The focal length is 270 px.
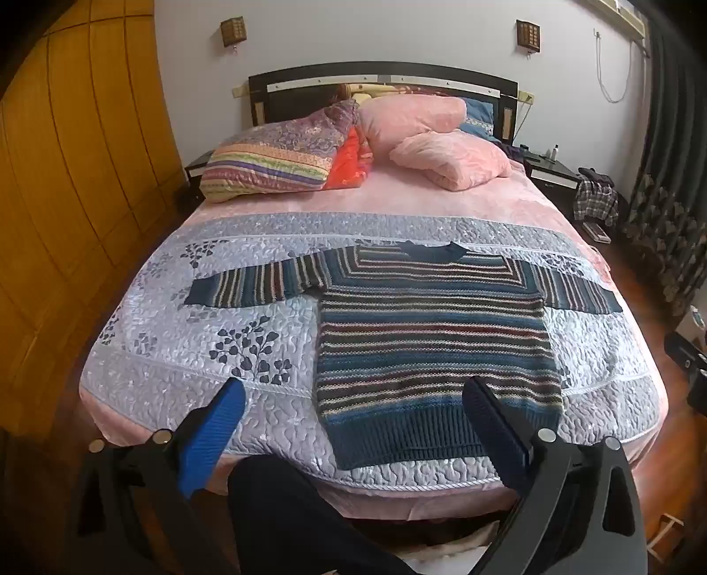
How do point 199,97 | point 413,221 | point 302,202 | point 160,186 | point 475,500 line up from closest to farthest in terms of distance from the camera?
1. point 475,500
2. point 413,221
3. point 302,202
4. point 199,97
5. point 160,186

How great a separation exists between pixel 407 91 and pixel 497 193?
680 millimetres

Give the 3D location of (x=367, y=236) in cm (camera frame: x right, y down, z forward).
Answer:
(4.2, -18.9, 78.3)

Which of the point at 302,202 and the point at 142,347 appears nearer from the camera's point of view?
the point at 142,347

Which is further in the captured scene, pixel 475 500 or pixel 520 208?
pixel 520 208

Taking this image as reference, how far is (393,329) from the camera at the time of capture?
0.545m

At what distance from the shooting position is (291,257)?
2.390ft

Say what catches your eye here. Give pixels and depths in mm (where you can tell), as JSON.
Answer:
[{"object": "folded quilt", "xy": [283, 155], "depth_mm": 869}, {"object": "quilted grey-lilac bedspread", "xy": [212, 319], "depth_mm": 586}, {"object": "wooden wardrobe", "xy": [66, 177]}, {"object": "striped knitted sweater", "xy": [433, 336], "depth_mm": 528}]

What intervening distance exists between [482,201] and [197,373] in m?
1.105

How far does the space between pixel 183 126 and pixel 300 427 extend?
256.5 cm

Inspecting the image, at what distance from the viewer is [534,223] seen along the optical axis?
0.856m

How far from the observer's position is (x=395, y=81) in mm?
1375

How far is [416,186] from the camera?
3.392ft

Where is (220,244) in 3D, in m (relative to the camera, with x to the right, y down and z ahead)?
(-0.430, -0.181, 0.793)

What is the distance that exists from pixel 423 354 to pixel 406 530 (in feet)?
1.938

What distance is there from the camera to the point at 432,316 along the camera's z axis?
22.23 inches

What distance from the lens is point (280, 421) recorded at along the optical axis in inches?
16.40

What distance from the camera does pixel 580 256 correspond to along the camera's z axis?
2.365 feet
